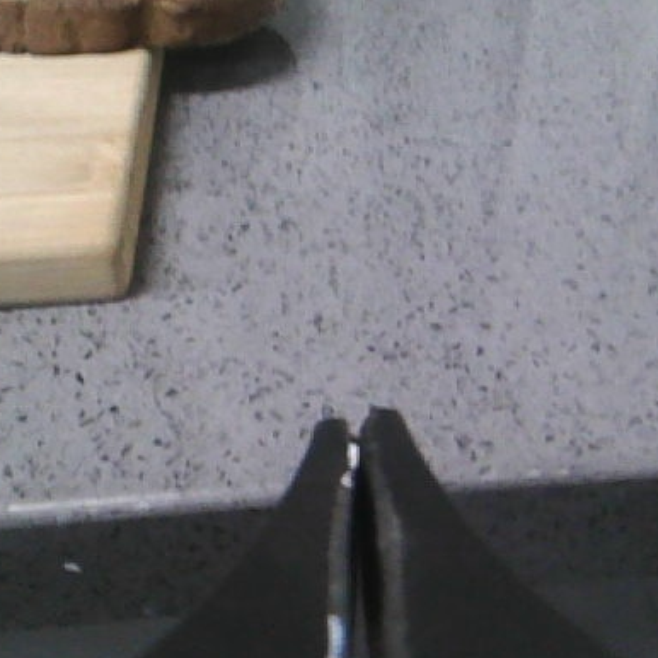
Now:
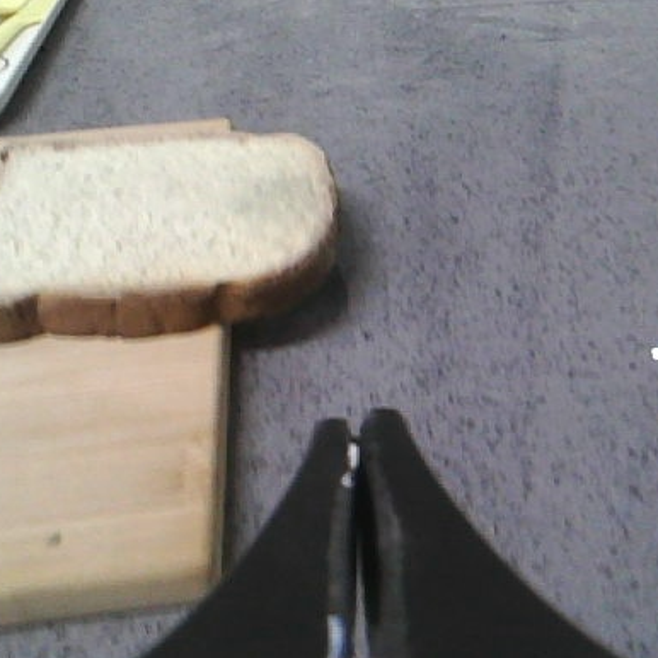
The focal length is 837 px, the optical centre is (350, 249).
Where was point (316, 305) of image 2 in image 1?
[260, 58]
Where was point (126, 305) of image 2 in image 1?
[35, 8]
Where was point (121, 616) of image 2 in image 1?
[8, 308]
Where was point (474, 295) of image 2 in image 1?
[438, 55]
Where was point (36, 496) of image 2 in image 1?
out of view
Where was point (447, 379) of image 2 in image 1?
[403, 123]
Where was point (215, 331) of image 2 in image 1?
[141, 54]
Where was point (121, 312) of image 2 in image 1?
[29, 18]
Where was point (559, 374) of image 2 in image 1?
[529, 122]
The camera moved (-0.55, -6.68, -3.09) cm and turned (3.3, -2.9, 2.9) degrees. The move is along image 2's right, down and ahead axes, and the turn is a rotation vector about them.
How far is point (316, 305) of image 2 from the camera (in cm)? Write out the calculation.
Same point in image 1: (260, 58)
Lens distortion: small
Without the rotation = (260, 58) rotated by (-3.3, 2.9, -2.9) degrees = (295, 112)
Disparity in y = 112 - 305 = -193 px
Pixels from centre = 112 - 249 = -137 px
Depth = (focal length · move down - pixels from centre · move ahead) / disparity = (837 · (-6.68) - (-137) · (-3.09)) / (-193) = (-5591.16 - 423.33) / (-193) = -6014.49 / (-193) = 31.2 cm
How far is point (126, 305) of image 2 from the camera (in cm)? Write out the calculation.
Same point in image 1: (35, 8)
Lens distortion: small
Without the rotation = (35, 8) rotated by (-3.3, 2.9, -2.9) degrees = (76, 78)
Disparity in y = 78 - 305 = -227 px
Pixels from centre = 78 - 249 = -171 px
Depth = (focal length · move down - pixels from centre · move ahead) / disparity = (837 · (-6.68) - (-171) · (-3.09)) / (-227) = (-5591.16 - 528.39) / (-227) = -6119.55 / (-227) = 27.0 cm
